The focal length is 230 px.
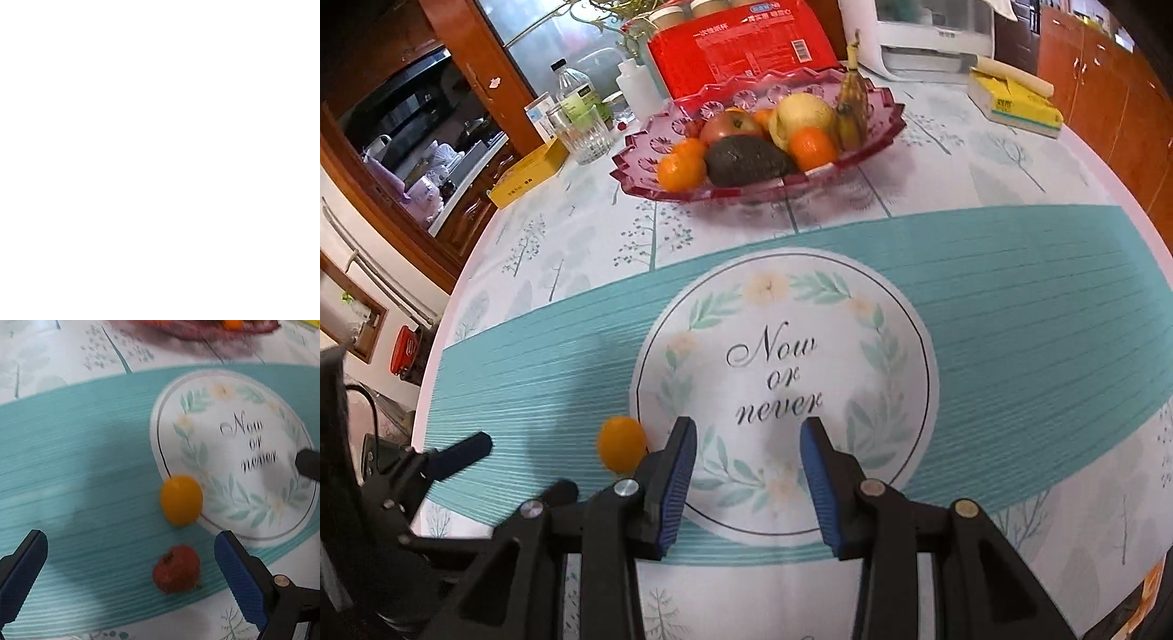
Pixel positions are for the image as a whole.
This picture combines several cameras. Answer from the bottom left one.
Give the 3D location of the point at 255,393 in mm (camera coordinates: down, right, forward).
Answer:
(-104, 121, 246)

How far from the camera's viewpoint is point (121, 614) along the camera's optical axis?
141mm

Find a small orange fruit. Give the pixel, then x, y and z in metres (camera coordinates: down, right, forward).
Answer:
(181,500), at (0.014, 0.015, 0.152)

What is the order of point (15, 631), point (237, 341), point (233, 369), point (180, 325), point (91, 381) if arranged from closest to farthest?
point (15, 631), point (180, 325), point (91, 381), point (233, 369), point (237, 341)

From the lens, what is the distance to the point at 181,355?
252 mm

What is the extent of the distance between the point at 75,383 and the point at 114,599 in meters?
0.21

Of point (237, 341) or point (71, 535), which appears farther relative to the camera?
point (237, 341)

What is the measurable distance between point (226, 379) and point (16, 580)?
27.7 cm

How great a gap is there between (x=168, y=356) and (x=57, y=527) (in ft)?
0.75

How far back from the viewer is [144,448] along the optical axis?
19.3 cm

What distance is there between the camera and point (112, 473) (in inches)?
7.08

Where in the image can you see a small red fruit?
(176, 568)

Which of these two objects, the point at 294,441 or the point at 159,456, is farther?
the point at 294,441

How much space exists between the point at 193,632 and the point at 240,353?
1.120 ft

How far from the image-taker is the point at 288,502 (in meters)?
0.20

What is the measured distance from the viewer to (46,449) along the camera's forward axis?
17.8 centimetres

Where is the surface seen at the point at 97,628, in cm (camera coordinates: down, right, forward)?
(10.9, -4.1, 13.3)

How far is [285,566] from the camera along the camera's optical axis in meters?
0.17

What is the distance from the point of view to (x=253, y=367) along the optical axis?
0.883 ft
